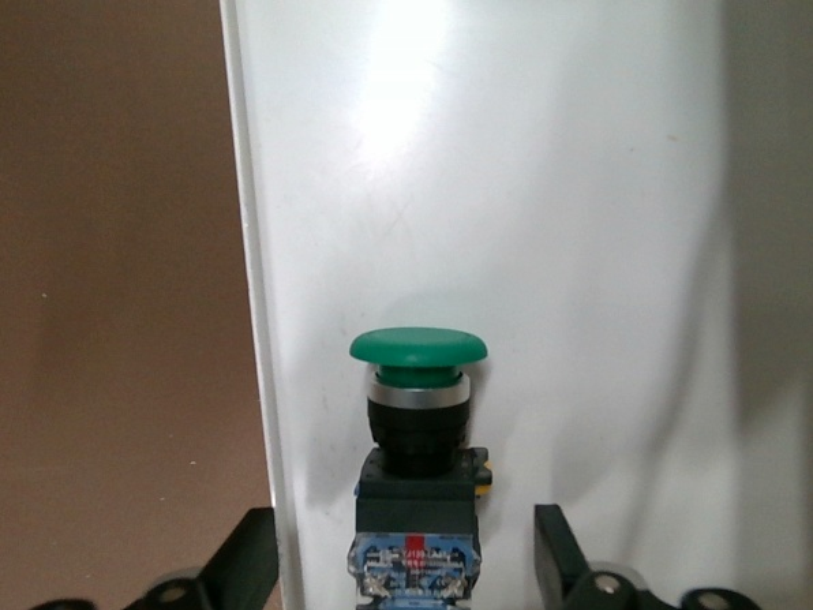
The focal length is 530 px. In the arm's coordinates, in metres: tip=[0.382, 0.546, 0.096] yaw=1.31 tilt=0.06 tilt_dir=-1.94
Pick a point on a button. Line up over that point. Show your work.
Button: pixel (416, 452)
Going straight down, the gripper lands at: (404, 521)
Offset right in the image ≈ 0.005 m
Offset up in the image ≈ 0.027 m
Image right, in the arm's axes = (cos(yaw), sin(yaw)) = (cos(1.31), sin(1.31)) = (0.258, 0.966)
Image up, in the arm's axes = (-sin(yaw), cos(yaw)) = (-0.966, 0.258)
Move = offset right × image right + offset up × image up = 0.005 × (0.258, 0.966) + 0.027 × (-0.966, 0.258) = (-0.025, 0.012) m
Goal = tip + move = (0.382, 0.546) + (-0.025, 0.012) = (0.357, 0.558) m
Distance to move = √((-0.025)² + 0.012²) = 0.028 m
Lined up before the move (within 0.02 m)? 0.028 ≥ 0.02, so no
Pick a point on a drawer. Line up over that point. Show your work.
Drawer: pixel (573, 205)
Going straight down, the gripper lands at: (404, 521)
Offset right in the image ≈ 0.053 m
Offset up in the image ≈ 0.097 m
Image right, in the arm's axes = (cos(yaw), sin(yaw)) = (cos(1.31), sin(1.31)) = (0.258, 0.966)
Image up, in the arm's axes = (-sin(yaw), cos(yaw)) = (-0.966, 0.258)
Move = offset right × image right + offset up × image up = 0.053 × (0.258, 0.966) + 0.097 × (-0.966, 0.258) = (-0.080, 0.076) m
Goal = tip + move = (0.382, 0.546) + (-0.080, 0.076) = (0.302, 0.622) m
Distance to move = √((-0.080)² + 0.076²) = 0.110 m
Lined up before the move (within 0.02 m)? 0.110 ≥ 0.02, so no
